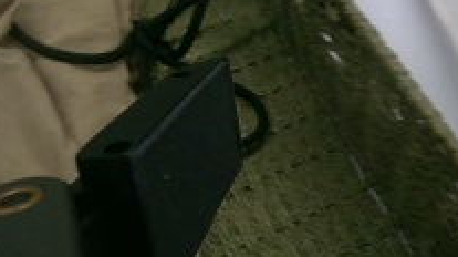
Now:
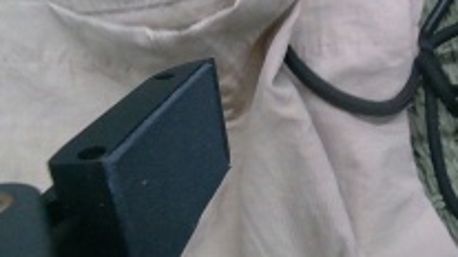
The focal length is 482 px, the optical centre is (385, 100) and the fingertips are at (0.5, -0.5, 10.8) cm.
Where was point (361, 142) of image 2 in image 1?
[77, 80]
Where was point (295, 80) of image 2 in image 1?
[24, 49]
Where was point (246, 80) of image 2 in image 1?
out of view
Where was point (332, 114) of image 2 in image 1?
[55, 65]
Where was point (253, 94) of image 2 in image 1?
out of view
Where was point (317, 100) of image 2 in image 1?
[43, 59]
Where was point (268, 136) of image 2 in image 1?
out of view
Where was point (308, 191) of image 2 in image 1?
[29, 108]
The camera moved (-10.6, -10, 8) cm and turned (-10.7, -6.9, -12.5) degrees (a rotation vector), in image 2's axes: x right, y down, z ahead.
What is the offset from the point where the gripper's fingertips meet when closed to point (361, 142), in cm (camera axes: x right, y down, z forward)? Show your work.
Match in image 1: (77, 80)
Lens distortion: small
With the camera's turn undone = (77, 80) rotated by (10.7, 6.9, 12.5) degrees = (164, -66)
Disparity in y = -66 − 142 = -208 px
Pixels from centre = -66 − 100 = -166 px
Depth = (focal length × move down − pixels from centre × move ahead) ÷ disparity = (482 × (-10) − (-166) × 8) ÷ (-208) = (-4820 − (-1328)) ÷ (-208) = -3492 ÷ (-208) = 16.8 cm
Right of the camera = (x − centre x) × depth ÷ focal length = (361 − 385) × 16.8 ÷ 482 = -0.8 cm
Down from the camera = (y − centre y) × depth ÷ focal length = (142 − 100) × 16.8 ÷ 482 = 1.5 cm
Offset = (right, down, depth) − fingertips = (-0.8, 1.5, 16.8) − (0.5, -0.5, 10.8) = (-1.3, 2.0, 6.0) cm
Between the fingers? no
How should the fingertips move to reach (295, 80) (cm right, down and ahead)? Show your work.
Match in image 1: (24, 49)
Lens distortion: small
With the camera's turn undone = (24, 49) rotated by (10.7, 6.9, 12.5) degrees = (120, -107)
Disparity in y = -107 − 80 = -187 px
Pixels from centre = -107 − 100 = -207 px
Depth = (focal length × move down − pixels from centre × move ahead) ÷ disparity = (482 × (-10) − (-207) × 8) ÷ (-187) = (-4820 − (-1656)) ÷ (-187) = -3164 ÷ (-187) = 16.9 cm
Right of the camera = (x − centre x) × depth ÷ focal length = (295 − 385) × 16.9 ÷ 482 = -3.2 cm
Down from the camera = (y − centre y) × depth ÷ focal length = (80 − 100) × 16.9 ÷ 482 = -0.7 cm
Offset = (right, down, depth) − fingertips = (-3.2, -0.7, 16.9) − (0.5, -0.5, 10.8) = (-3.7, -0.2, 6.1) cm
Between the fingers? no
